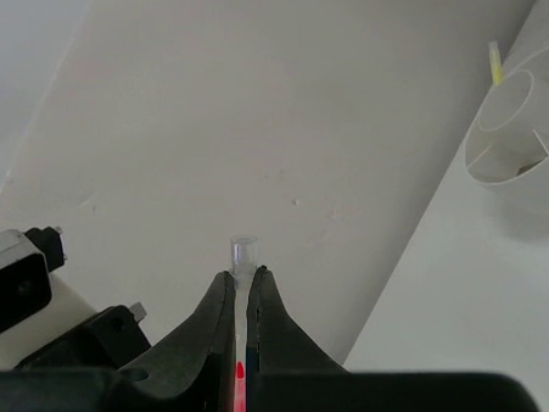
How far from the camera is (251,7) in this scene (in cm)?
68.0

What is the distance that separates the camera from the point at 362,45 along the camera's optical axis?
27.89 inches

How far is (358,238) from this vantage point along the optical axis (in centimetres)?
73.3

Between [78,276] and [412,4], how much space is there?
0.624 metres

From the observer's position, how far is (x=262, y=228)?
0.710 meters

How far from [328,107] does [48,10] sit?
0.408 m

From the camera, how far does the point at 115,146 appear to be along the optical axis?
669 mm

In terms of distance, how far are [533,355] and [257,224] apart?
1.300 ft

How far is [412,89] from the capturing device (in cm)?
72.5

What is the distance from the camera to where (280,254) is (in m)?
0.717

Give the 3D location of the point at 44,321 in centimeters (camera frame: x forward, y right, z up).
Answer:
(24.3, -11.9, -5.9)

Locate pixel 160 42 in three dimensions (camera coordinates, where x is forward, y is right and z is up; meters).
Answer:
(0.666, -0.158, 0.226)

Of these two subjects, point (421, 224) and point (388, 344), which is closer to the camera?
point (388, 344)

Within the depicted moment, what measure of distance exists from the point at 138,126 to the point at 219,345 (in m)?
0.627

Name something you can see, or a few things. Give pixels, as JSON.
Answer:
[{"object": "thin clear cap", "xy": [241, 250]}]

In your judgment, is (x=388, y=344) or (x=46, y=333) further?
(x=388, y=344)

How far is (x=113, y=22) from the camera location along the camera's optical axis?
65.5 centimetres

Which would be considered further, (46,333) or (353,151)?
(353,151)
